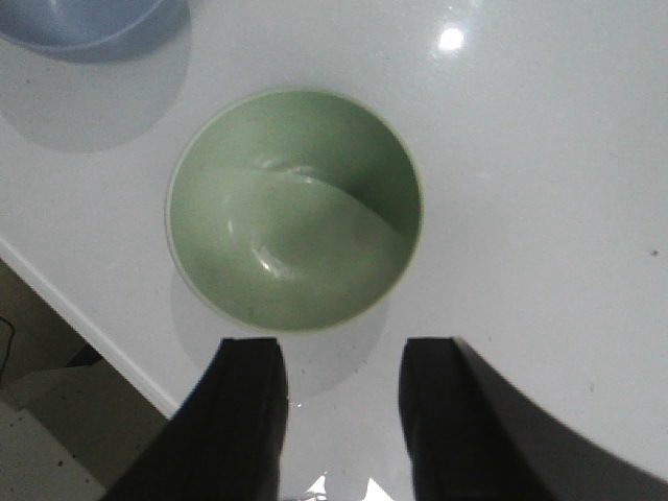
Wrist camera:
How far away from the viewer does point <173, 48> sit? Tell me briefly. -> Roughly 34.3 centimeters.
How far back from the lens is point <543, 367>? Tell me briefly. -> That's 30.6 centimeters.
Report the depth value at point <653, 224>. Tell me briefly. -> Around 31.5 centimeters.
Estimate the camera's range to point <332, 363>. Tell me briefly. -> About 31.1 centimeters from the camera.
